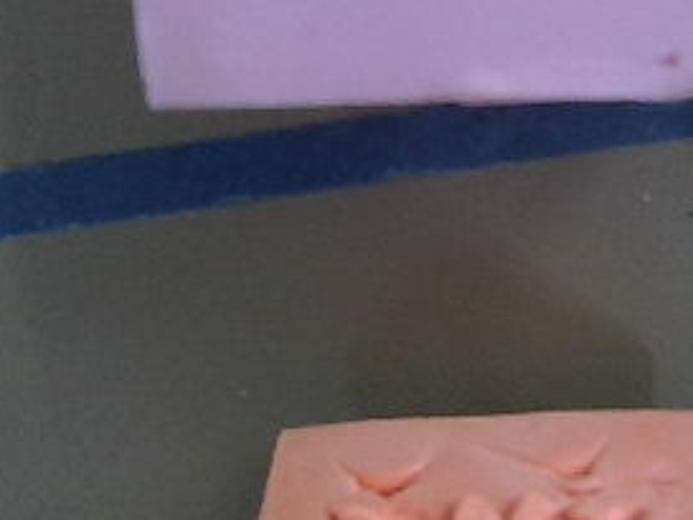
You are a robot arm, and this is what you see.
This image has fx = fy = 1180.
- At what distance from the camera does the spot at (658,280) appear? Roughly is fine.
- approx. 169 mm
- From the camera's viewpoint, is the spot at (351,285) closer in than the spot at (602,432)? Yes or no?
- no
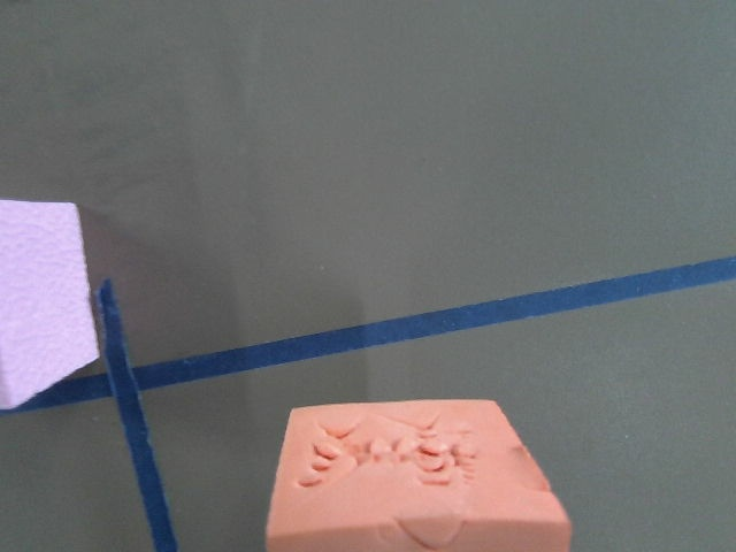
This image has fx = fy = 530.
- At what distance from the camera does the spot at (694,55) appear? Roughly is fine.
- approx. 215 mm
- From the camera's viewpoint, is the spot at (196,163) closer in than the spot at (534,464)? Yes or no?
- no
